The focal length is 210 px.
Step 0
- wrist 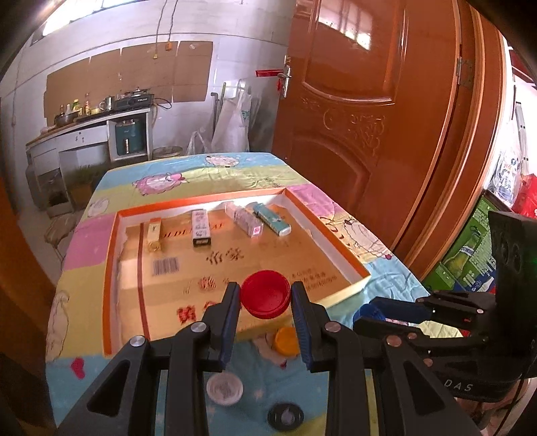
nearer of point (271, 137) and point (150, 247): point (150, 247)
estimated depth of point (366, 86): 0.490 meters
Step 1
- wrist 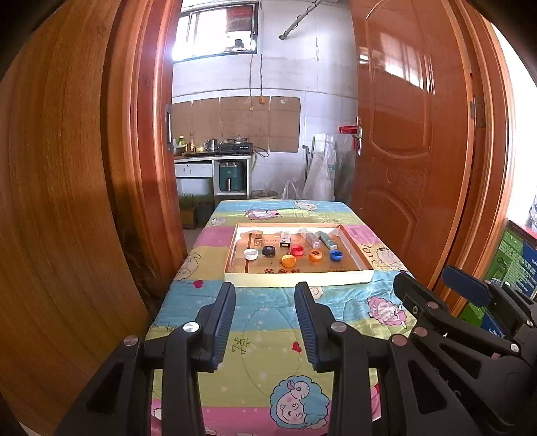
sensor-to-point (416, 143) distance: 0.603 meters
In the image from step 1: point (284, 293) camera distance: 0.370 meters
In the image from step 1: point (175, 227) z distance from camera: 0.414 meters
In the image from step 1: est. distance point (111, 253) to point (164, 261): 0.158 meters
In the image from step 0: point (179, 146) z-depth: 1.722 meters
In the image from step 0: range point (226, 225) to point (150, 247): 0.122 meters
